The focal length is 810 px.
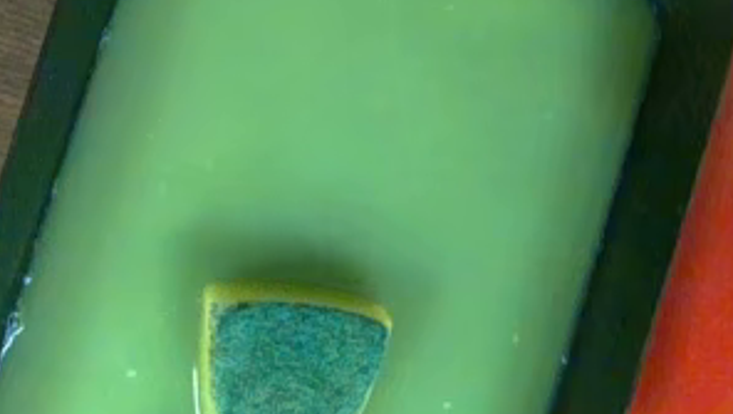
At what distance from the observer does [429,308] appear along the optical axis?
10.38 inches

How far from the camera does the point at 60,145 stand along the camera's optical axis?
239 mm

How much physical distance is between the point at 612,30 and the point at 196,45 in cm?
13.9

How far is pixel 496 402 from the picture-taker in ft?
0.878

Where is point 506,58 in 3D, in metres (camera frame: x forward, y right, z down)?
(0.265, 0.047, -0.050)

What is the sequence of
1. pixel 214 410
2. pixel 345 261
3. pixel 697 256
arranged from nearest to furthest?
pixel 214 410, pixel 345 261, pixel 697 256

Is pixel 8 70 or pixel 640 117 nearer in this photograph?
pixel 8 70

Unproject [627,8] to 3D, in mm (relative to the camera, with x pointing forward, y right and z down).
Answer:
(270, 89, -68)

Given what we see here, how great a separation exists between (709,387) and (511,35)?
14.2cm

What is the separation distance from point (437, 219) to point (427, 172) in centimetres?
1.6

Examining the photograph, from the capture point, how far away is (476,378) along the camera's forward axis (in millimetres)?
267

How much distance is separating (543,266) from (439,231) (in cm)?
3.8

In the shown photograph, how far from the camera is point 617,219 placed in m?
0.266

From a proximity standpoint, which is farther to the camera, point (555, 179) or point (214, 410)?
point (555, 179)

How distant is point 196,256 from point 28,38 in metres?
0.085

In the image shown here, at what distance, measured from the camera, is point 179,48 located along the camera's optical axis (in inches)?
9.84

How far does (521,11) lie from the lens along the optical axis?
0.266 meters

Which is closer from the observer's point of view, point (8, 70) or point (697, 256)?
point (8, 70)

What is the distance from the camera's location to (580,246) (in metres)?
0.271

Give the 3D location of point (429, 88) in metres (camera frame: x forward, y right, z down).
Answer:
(0.262, 0.021, -0.039)

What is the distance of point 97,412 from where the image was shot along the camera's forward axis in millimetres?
249

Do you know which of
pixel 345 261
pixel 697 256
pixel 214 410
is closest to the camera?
pixel 214 410

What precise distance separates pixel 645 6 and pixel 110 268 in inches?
7.71
